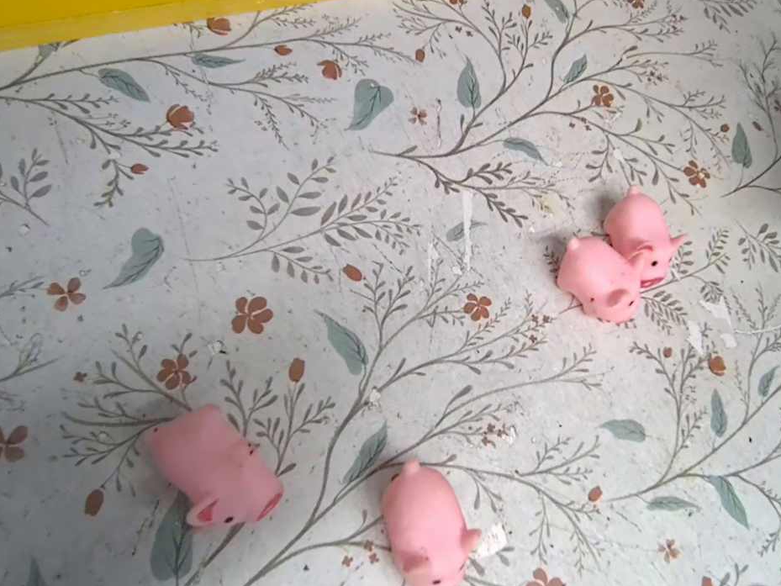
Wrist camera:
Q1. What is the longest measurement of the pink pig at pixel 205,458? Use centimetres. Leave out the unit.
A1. 4.1

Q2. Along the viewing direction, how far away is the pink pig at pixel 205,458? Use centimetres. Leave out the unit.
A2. 19.4

